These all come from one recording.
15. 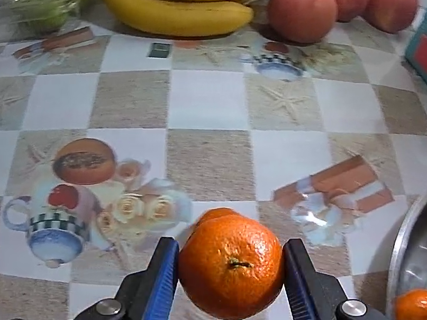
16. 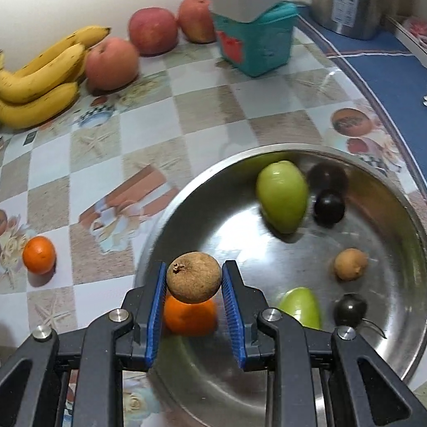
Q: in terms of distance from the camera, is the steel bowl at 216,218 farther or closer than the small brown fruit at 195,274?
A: Farther.
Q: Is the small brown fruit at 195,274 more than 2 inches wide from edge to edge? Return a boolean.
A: False
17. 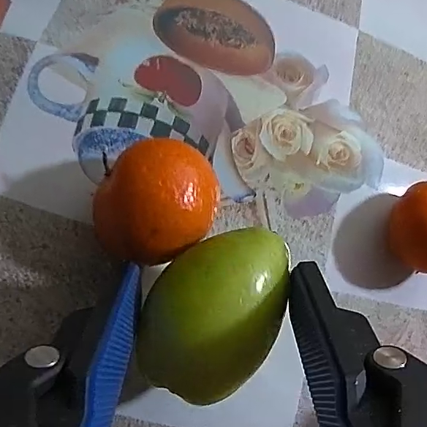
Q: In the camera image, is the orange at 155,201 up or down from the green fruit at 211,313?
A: Up.
